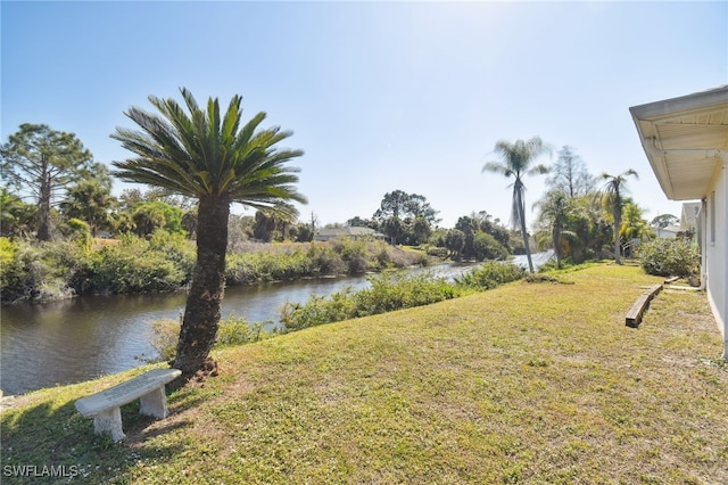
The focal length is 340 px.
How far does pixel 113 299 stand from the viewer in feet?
62.5

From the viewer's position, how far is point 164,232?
28625 mm

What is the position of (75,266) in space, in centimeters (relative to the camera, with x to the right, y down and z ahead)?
(-1688, 143, 2012)

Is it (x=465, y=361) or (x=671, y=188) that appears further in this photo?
(x=671, y=188)

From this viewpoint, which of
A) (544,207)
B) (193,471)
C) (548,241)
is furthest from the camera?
(548,241)

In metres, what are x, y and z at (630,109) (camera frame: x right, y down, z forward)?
(3.04, -1.51, 3.92)

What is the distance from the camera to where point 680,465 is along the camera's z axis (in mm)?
2830

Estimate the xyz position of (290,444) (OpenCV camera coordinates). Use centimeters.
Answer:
(-73, 200, 341)

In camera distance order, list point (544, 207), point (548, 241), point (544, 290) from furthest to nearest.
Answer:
1. point (548, 241)
2. point (544, 207)
3. point (544, 290)

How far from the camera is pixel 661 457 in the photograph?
293cm

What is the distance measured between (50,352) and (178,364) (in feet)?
28.8

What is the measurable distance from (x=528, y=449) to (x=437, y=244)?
52.7 meters

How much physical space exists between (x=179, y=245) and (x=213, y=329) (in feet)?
76.2

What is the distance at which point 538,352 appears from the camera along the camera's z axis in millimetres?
5566

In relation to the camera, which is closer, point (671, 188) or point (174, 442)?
point (174, 442)

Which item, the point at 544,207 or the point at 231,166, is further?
the point at 544,207

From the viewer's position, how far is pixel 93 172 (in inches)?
1270

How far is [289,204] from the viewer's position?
6754 mm

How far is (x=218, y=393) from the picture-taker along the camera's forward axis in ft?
15.5

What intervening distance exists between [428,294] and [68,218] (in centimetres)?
3379

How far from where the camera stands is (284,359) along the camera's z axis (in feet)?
19.4

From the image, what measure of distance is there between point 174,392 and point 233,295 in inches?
682

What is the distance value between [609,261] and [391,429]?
27775 millimetres
